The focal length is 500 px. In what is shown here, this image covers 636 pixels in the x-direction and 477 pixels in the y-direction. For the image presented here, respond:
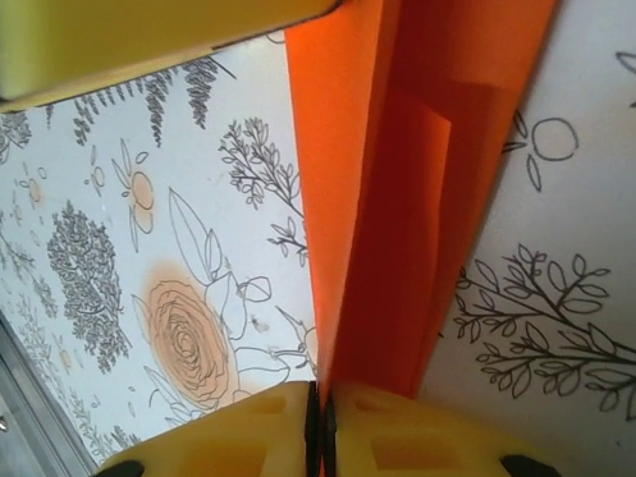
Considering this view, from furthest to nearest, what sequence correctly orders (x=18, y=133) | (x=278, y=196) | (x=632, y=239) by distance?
1. (x=18, y=133)
2. (x=278, y=196)
3. (x=632, y=239)

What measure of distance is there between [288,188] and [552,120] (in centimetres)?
5.0

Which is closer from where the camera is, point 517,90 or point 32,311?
point 517,90

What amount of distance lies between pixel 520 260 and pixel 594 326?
0.50 inches

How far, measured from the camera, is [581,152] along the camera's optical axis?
6.2 cm

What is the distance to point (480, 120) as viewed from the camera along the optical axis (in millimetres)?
67

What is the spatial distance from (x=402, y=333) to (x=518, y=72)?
4.4 cm

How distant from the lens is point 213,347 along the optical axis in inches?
5.16

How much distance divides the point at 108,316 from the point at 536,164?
0.494ft

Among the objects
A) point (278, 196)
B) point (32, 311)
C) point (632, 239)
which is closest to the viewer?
point (632, 239)

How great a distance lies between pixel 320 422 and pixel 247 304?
1.51 inches

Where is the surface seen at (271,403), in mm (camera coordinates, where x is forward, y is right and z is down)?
(81, -7, 26)

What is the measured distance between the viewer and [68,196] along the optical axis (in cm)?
16.9

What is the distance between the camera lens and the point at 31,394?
0.265m

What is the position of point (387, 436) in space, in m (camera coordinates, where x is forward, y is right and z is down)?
(0.072, 0.010, 0.028)

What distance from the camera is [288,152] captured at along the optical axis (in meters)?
0.095

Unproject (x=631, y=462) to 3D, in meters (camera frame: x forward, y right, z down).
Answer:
(0.069, 0.042, 0.030)

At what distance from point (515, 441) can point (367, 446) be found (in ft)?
0.068

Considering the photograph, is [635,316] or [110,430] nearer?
[635,316]

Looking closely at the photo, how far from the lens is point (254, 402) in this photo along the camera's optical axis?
0.266 ft

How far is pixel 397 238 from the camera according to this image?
0.259 ft

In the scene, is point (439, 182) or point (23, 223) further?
point (23, 223)

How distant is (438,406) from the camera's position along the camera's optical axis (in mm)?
88
